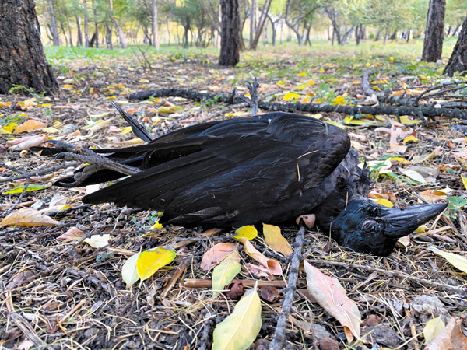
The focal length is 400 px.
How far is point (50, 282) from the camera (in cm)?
38.8
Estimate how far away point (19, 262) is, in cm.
41.2
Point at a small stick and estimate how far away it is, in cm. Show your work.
Position in the image: (236, 281)
Opposite edges: (184, 283), (285, 283)
Size in the image = 285 - 184 = 101 px
Actual size ≈ 9.7 cm
Distance from the camera = focal length · actual size / size in the image = 400 · 9.7 / 101 = 38.4 cm
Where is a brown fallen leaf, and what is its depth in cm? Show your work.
Position in the image: (334, 300)
Opposite edges: (303, 261), (359, 335)
Size in the image = √((359 - 303)² + (335 - 261)²) = 93 px
Actual size ≈ 8.3 cm
Distance from the camera = focal length · actual size / size in the image = 400 · 8.3 / 93 = 35.7 cm
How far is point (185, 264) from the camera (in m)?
0.407
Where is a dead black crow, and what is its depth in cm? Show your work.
Position in the image: (257, 181)
Opposite edges: (48, 153), (444, 206)
Size in the image = √((444 - 48)² + (206 - 153)²) = 400 px
Actual size ≈ 43.9 cm
Distance from the camera = focal length · actual size / size in the image = 400 · 43.9 / 400 = 43.9 cm
